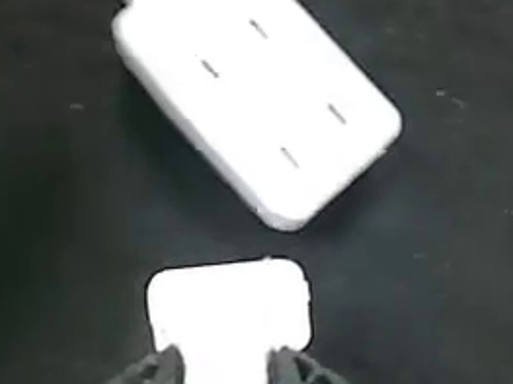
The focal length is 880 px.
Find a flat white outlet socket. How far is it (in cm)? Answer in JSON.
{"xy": [260, 108], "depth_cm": 16.1}
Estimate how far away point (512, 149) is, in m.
0.187
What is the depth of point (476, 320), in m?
0.184
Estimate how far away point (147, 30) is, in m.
0.163
